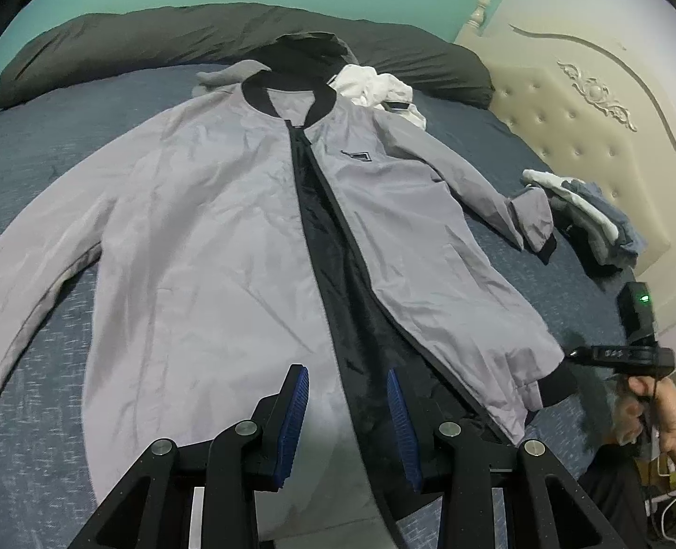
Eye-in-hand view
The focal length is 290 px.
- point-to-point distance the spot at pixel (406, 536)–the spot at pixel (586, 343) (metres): 0.444
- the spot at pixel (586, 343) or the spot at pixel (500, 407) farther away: spot at pixel (586, 343)
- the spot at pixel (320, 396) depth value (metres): 0.212
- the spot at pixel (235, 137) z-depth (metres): 0.364
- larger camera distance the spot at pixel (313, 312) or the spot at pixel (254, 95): spot at pixel (254, 95)
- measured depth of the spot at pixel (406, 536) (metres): 0.157
